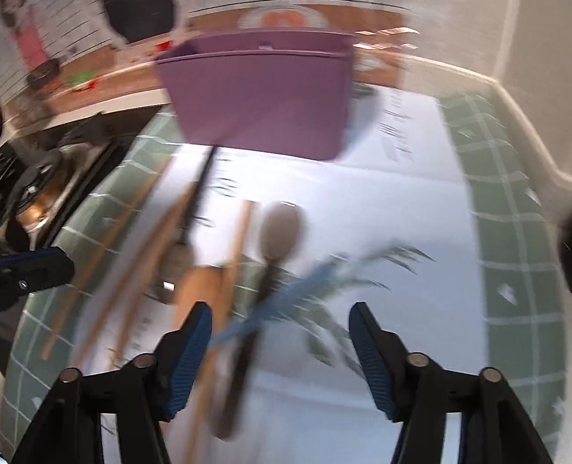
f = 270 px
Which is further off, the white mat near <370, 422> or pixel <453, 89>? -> Pixel <453, 89>
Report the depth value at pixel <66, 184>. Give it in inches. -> 10.3 in
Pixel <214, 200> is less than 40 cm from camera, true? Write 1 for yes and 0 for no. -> 1
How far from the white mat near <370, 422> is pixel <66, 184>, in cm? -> 39.8 cm
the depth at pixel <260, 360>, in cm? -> 14.9 cm
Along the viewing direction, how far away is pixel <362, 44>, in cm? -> 28.5 cm
